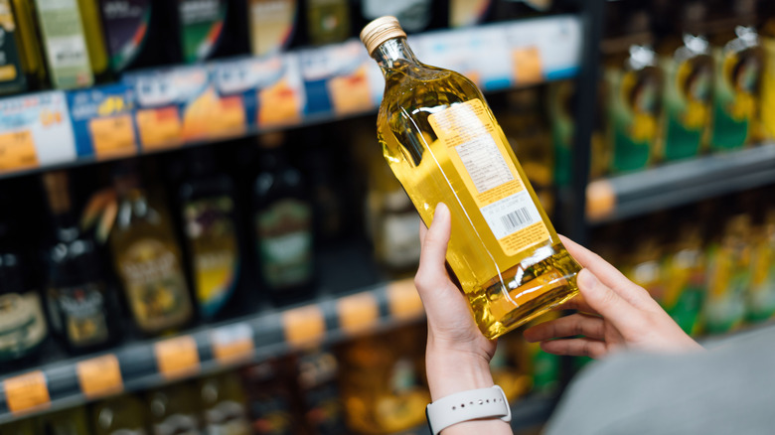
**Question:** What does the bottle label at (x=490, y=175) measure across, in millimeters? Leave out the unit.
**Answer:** 47

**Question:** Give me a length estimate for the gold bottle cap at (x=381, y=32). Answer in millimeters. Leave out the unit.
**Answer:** 36

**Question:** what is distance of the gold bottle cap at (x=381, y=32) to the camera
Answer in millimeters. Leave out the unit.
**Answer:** 724

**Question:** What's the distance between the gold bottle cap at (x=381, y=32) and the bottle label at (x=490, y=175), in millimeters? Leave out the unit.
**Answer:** 158

